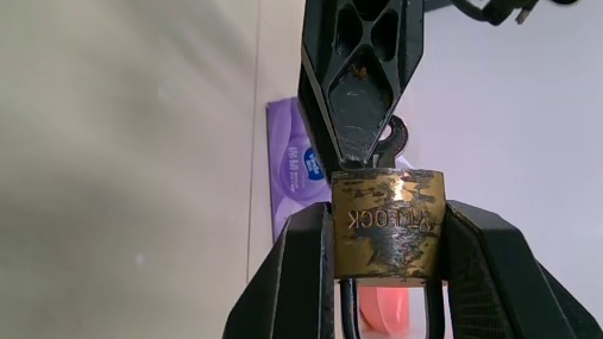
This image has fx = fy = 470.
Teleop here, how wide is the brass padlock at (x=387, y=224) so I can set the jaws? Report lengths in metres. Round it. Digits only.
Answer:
0.02
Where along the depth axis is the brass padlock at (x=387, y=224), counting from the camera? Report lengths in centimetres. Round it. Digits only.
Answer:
9
